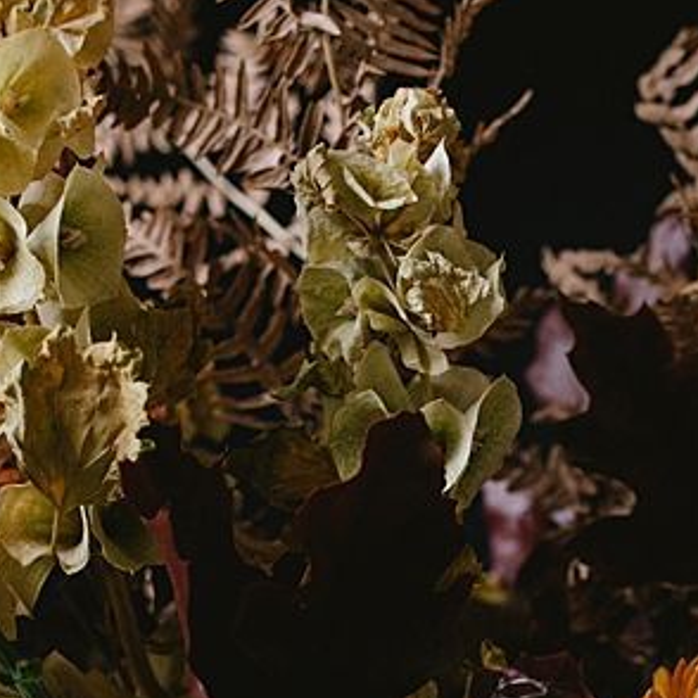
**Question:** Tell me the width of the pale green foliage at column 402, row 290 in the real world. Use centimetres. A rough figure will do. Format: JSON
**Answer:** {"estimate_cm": 6}

